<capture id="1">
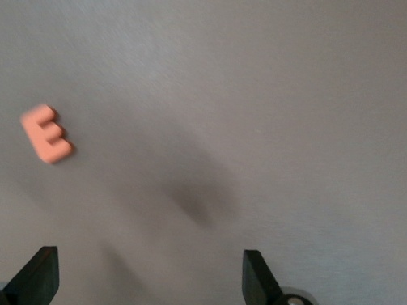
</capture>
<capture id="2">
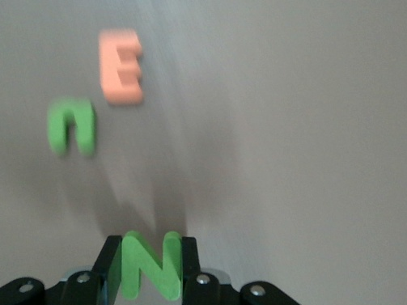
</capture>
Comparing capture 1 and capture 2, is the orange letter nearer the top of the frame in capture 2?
yes

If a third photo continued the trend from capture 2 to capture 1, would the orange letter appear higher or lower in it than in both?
lower

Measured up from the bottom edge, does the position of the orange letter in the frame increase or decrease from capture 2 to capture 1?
decrease

